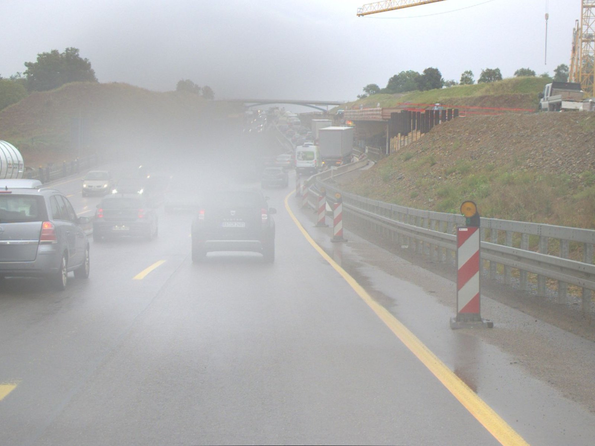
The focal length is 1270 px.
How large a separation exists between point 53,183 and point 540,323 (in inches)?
305

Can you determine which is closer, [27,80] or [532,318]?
[532,318]

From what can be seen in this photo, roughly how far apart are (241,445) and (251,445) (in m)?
0.12

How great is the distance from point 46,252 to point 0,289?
880 mm

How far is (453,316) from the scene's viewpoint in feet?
49.3

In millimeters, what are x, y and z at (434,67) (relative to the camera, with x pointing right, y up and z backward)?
(1610, 1814, -14980)

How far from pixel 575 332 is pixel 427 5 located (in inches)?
162

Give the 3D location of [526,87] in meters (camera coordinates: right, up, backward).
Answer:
(2.67, 1.57, -14.87)

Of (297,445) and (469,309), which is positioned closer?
(297,445)

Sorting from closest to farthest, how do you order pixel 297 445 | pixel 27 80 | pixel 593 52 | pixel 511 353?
pixel 297 445, pixel 511 353, pixel 593 52, pixel 27 80

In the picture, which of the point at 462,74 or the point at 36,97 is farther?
the point at 36,97

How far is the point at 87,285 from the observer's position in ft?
62.2

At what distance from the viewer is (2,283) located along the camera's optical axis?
18755 mm

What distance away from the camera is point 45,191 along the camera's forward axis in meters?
18.9

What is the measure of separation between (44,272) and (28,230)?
658 millimetres

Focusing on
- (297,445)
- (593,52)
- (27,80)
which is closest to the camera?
(297,445)

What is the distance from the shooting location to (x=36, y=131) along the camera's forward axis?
18805 mm

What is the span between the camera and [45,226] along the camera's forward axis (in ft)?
61.7

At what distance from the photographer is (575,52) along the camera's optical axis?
1469 centimetres

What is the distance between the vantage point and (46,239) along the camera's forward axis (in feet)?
61.2

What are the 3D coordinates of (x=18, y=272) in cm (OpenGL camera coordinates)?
(-411, -73, -1874)

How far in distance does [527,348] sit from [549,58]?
363 cm

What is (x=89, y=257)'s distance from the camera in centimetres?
2162
